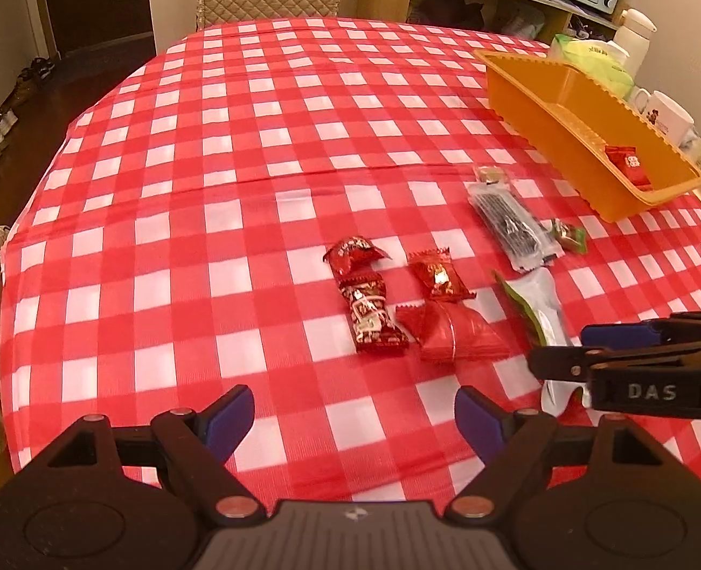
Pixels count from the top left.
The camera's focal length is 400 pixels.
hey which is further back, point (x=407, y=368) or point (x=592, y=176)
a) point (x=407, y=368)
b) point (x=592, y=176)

b) point (x=592, y=176)

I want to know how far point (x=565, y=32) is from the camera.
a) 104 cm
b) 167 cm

a) 104 cm

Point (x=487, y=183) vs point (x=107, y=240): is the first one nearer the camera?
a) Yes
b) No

b) No

